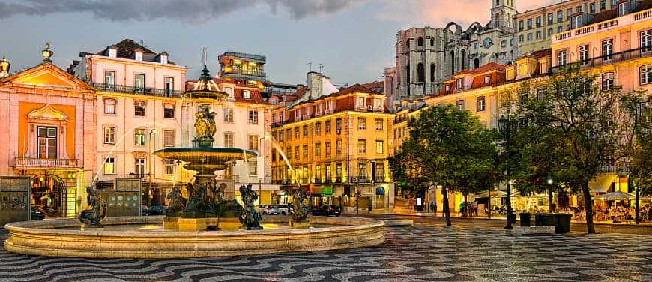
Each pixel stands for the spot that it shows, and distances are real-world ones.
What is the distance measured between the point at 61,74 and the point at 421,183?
2897 cm

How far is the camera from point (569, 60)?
51.4m

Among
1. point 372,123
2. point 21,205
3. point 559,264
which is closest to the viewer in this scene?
point 559,264

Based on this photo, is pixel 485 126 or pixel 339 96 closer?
pixel 485 126

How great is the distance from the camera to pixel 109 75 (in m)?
53.7

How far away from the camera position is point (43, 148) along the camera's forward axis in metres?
50.0

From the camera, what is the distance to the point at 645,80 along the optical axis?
1820 inches

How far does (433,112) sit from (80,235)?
2272 cm

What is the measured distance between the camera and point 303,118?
252ft

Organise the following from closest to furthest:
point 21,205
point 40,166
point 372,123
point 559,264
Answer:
point 559,264
point 21,205
point 40,166
point 372,123

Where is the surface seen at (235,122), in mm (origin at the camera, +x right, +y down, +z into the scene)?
(-7827, -1591, 60014)

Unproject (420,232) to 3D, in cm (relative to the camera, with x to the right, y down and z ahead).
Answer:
(389, 379, 2863)

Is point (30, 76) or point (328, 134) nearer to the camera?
point (30, 76)

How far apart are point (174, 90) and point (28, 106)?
455 inches

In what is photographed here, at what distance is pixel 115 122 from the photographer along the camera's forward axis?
53.6 meters

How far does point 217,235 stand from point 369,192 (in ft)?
175

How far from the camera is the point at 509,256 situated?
1809 cm

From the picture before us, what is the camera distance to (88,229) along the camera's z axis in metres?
22.1

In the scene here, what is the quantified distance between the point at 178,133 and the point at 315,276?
44.9m

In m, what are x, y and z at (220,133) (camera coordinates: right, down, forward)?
(-8.92, -0.67, 58.64)

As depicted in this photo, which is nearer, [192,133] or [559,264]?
[559,264]

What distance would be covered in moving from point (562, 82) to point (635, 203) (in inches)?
761

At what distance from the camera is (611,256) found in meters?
18.4
